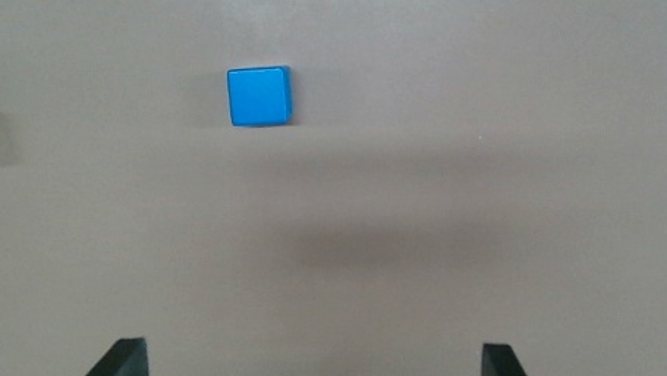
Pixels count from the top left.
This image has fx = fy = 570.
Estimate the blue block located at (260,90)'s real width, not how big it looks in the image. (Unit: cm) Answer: 5.4 centimetres
